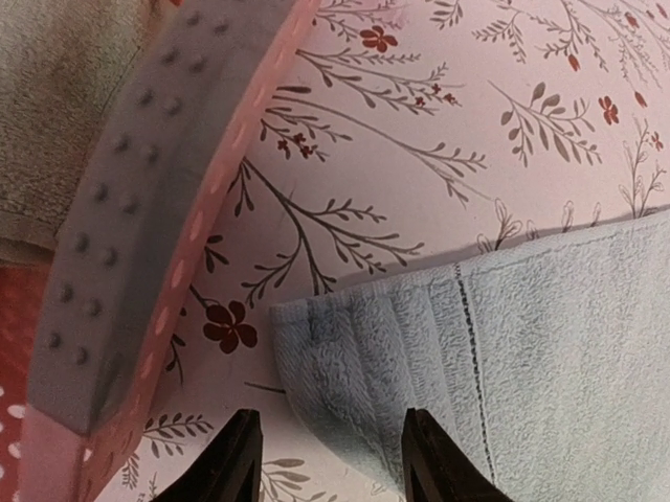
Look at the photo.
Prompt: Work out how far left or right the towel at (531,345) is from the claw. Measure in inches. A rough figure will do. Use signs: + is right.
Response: 3

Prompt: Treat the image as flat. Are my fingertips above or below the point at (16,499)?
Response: above

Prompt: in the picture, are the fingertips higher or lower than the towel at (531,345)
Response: lower

